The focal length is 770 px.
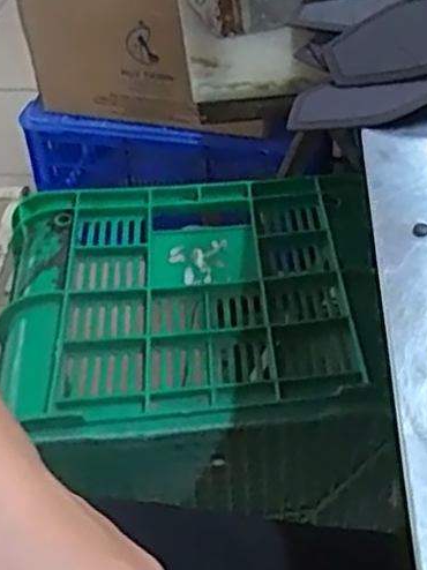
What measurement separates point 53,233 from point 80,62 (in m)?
0.757

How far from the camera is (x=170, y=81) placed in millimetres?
1452

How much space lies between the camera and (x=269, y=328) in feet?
2.345

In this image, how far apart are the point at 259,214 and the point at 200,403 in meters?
0.270

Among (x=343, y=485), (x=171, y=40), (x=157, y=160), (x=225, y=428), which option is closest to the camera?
(x=225, y=428)

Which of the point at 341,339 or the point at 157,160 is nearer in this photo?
the point at 341,339

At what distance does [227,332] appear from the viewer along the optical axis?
717 mm

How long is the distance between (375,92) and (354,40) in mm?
56

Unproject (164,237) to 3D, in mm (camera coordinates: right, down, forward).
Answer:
(-51, -51, 824)

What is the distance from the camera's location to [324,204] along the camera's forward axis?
0.843 meters

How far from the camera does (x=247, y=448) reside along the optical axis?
26.32 inches

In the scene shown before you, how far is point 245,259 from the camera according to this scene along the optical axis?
80.1cm

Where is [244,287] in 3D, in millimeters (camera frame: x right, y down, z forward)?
(31, 2, 766)

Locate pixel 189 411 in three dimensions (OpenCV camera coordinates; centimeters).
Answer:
(-1.9, 10.5, 66.0)

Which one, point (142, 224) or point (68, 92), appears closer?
point (142, 224)

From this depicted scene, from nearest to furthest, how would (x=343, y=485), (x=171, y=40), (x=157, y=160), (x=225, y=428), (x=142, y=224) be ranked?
1. (x=225, y=428)
2. (x=343, y=485)
3. (x=142, y=224)
4. (x=171, y=40)
5. (x=157, y=160)

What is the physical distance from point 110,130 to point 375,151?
1102 mm

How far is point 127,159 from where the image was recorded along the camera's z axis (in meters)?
1.563

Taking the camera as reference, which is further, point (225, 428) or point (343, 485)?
point (343, 485)

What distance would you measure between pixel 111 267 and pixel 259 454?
251 millimetres

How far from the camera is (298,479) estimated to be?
704 millimetres

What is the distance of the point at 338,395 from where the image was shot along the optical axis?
651 millimetres

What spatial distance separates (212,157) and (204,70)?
63.3cm
